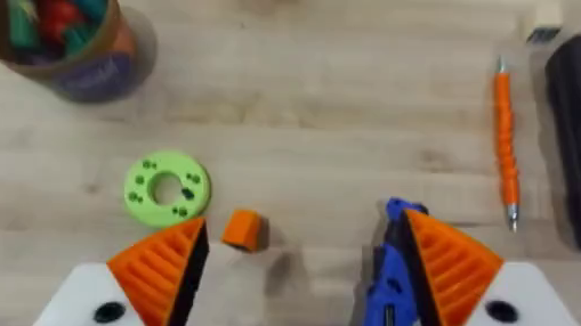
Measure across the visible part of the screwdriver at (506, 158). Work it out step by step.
Actual span ≈ 20.6 cm
Endpoints: (498, 58), (513, 230)
Span in the image = √((513 − 498)² + (230 − 58)²) = 173 px
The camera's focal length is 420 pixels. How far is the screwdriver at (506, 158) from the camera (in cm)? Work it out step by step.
Depth = focal length × actual span ÷ span in the image = 420 × 20.6 ÷ 173 = 50.0 cm
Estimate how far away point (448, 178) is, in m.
0.464
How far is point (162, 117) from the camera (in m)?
0.485
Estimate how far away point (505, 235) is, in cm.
44.9
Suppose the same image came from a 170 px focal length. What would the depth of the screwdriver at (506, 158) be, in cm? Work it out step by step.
Depth = focal length × actual span ÷ span in the image = 170 × 20.6 ÷ 173 = 20.2 cm
